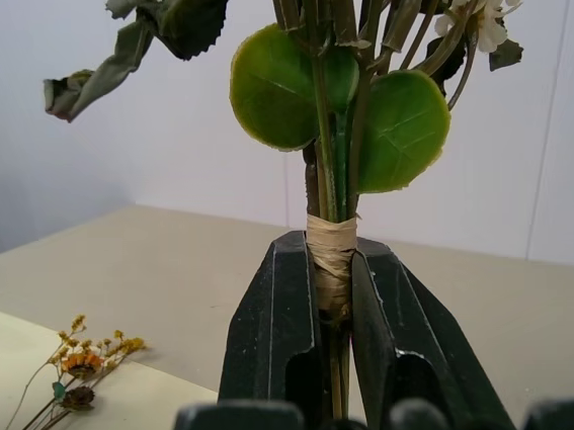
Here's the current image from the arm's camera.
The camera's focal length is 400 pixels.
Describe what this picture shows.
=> A gripper holds a bunch of artificial-looking flowers by its wrapped stems above a beige surface, with a smaller flower sprig lying on pale paper to the left.
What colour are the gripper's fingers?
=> The gripper's fingers are black.
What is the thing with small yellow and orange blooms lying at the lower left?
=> A small sprig of flowers
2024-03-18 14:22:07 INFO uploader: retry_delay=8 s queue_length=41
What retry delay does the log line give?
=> The log line gives a retry delay of 8 s.
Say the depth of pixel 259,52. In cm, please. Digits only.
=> 7.8
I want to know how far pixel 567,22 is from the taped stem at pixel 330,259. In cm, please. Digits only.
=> 56.6
